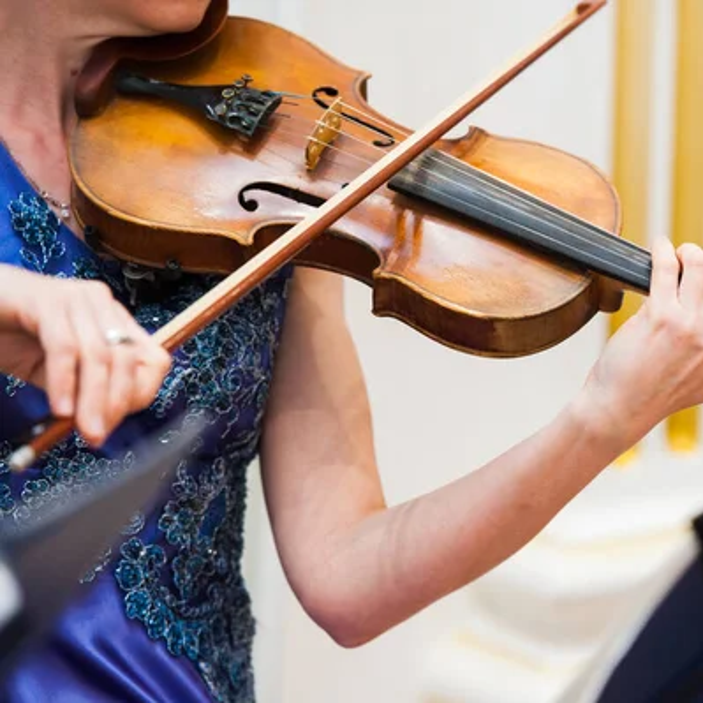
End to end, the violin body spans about 32.9 centimetres.
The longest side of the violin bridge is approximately 4.5 centimetres.
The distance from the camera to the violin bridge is 114.0 centimetres.
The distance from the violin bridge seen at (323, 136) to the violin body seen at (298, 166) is 2.5 centimetres.
